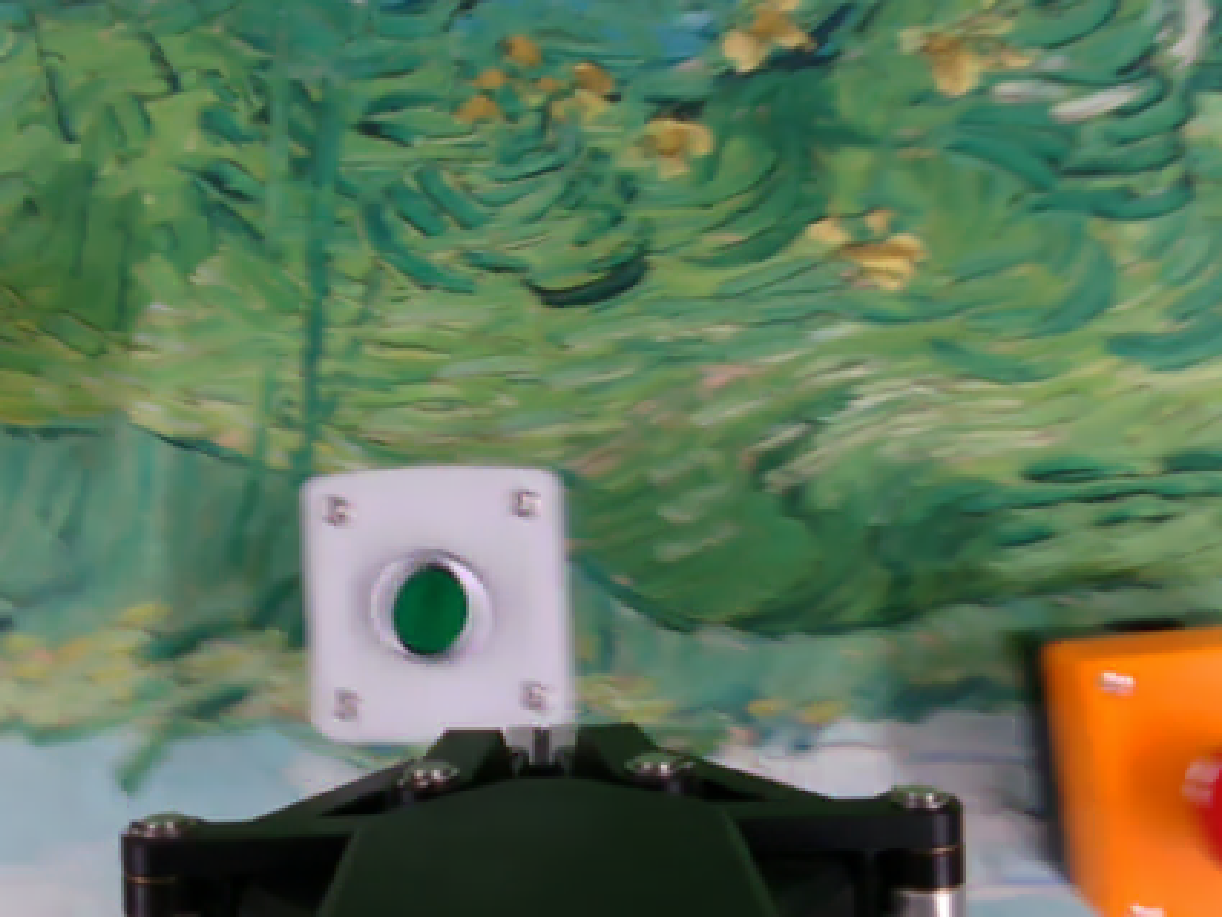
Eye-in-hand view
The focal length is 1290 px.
- the green button @ <429, 602>_width: 20 millimeters
- the orange box @ <1157, 697> depth from viewpoint: 363 millimeters
